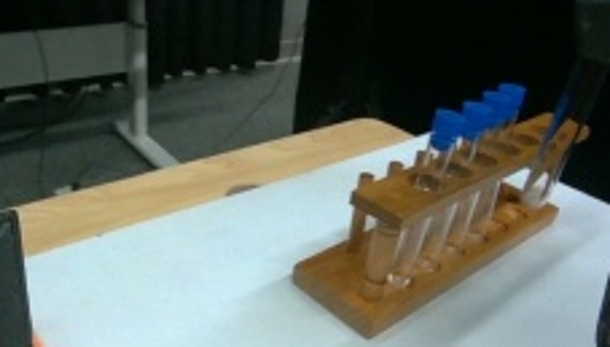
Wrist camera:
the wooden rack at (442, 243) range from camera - 0.39 metres
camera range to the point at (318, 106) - 1.66 metres
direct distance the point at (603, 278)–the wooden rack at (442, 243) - 0.14 metres
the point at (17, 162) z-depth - 1.72 metres
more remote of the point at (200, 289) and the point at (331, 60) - The point at (331, 60)
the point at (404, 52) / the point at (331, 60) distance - 0.23 metres
